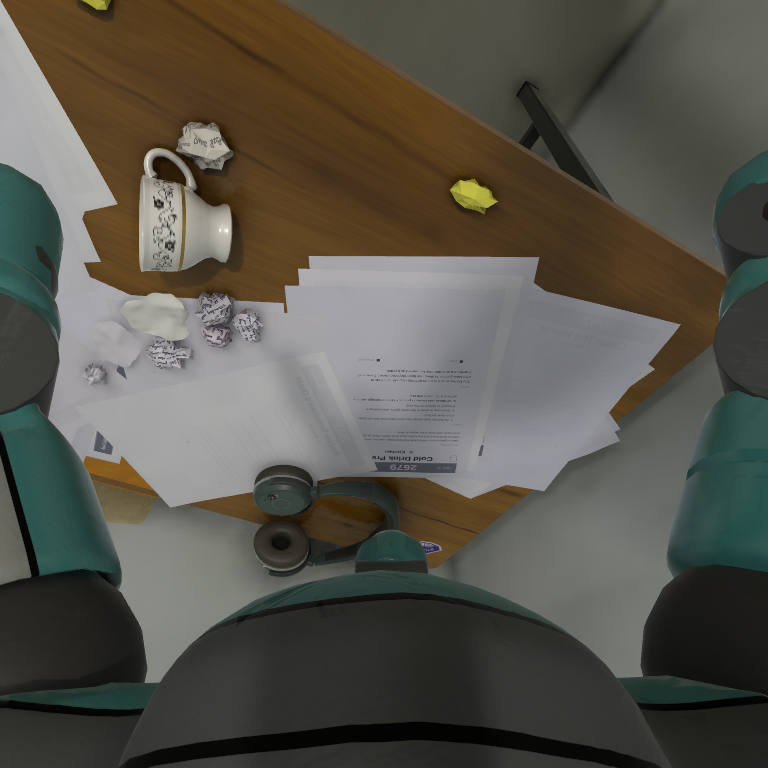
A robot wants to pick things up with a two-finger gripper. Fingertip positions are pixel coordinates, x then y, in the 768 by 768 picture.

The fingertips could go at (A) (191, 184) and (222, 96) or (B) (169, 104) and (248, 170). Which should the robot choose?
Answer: B

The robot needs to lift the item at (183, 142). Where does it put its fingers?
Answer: [[170, 117], [242, 166]]

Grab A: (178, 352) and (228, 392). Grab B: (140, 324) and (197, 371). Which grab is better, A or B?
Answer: B

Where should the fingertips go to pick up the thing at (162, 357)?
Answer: [[137, 335], [200, 358]]

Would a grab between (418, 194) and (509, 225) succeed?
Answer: No

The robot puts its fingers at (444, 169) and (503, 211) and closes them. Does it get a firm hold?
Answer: Yes

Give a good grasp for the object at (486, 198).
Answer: [[460, 215], [485, 169]]

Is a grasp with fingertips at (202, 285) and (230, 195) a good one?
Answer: No

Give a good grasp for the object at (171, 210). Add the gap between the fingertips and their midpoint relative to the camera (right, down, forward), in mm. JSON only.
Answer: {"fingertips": [[168, 178], [183, 273]], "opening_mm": 81, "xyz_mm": [-162, -121, 439]}

